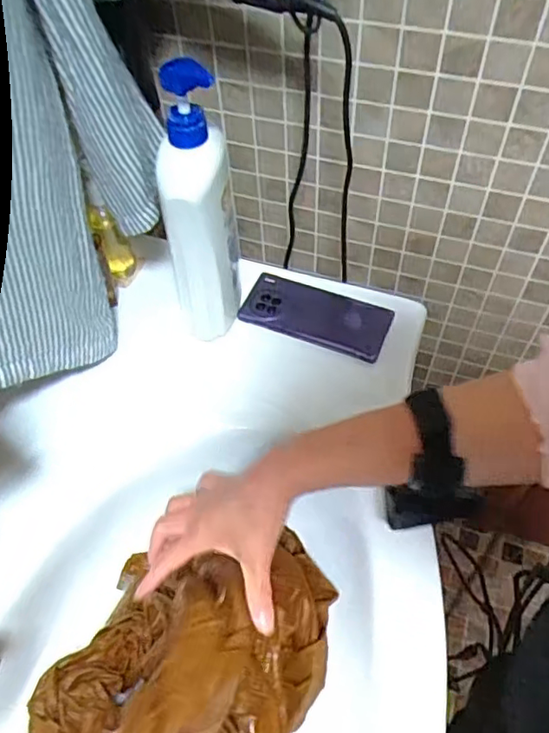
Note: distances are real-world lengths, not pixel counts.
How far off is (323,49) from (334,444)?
1.421ft

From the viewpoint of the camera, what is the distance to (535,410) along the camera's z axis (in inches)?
14.27

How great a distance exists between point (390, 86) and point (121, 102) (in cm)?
28.8

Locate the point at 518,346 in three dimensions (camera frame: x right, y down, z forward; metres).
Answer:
(0.364, -0.030, 0.865)

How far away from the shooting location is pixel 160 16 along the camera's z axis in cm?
64.3

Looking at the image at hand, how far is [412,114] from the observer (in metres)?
0.632

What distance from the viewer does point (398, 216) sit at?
0.751 m

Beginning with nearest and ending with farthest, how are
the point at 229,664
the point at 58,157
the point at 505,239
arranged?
the point at 229,664, the point at 58,157, the point at 505,239

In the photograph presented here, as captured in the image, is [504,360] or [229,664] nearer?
[229,664]

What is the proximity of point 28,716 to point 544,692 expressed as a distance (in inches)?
19.25

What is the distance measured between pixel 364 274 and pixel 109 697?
61.6cm

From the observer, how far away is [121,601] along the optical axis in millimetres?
636

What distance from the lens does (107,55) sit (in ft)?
1.527

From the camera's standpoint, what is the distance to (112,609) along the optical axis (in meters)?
0.631

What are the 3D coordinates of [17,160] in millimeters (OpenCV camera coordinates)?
(-205, -164, 462)

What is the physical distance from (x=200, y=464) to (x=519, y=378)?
0.371m

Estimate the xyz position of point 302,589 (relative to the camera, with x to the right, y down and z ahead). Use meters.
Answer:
(0.024, 0.187, 0.487)

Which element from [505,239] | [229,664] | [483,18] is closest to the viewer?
[229,664]

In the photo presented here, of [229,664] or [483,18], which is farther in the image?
[483,18]

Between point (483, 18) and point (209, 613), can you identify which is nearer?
point (209, 613)

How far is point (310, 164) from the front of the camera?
730 millimetres

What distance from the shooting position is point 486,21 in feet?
1.762

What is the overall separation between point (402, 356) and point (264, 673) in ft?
1.268
